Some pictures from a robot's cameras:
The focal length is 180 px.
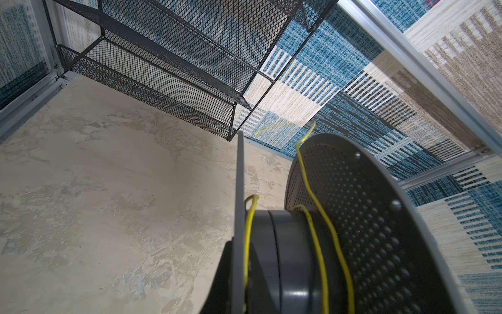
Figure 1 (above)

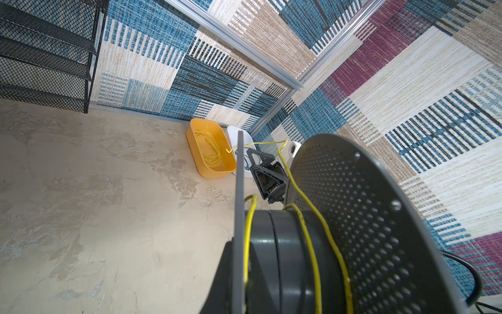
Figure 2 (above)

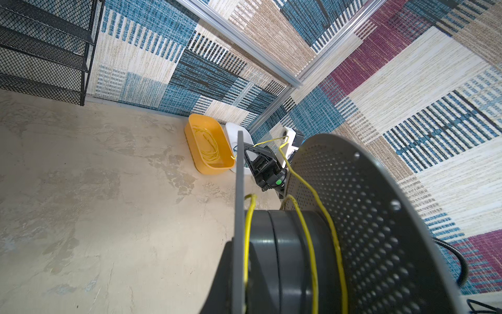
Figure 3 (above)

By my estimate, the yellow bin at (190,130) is 663 mm from the camera.
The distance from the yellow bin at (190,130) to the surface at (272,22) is 460 mm.
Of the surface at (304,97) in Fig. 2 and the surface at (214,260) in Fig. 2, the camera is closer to the surface at (214,260) in Fig. 2.
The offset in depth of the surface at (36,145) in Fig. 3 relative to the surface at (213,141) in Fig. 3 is -390 mm.
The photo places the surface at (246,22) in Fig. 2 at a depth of 568 mm.
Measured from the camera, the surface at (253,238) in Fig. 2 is 105 mm away.
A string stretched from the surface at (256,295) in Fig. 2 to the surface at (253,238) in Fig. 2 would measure 41 mm.
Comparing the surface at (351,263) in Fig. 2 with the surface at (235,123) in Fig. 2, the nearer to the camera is the surface at (351,263) in Fig. 2.
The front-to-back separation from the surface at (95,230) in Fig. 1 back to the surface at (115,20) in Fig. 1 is 61 mm.
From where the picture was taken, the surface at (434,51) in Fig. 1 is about 382 mm away.
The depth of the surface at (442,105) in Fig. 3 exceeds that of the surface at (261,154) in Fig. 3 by 146 mm.
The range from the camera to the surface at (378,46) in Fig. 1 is 384 mm.
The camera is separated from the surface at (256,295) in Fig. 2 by 64 mm.
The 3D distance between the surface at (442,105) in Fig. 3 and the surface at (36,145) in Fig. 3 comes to 1126 mm.
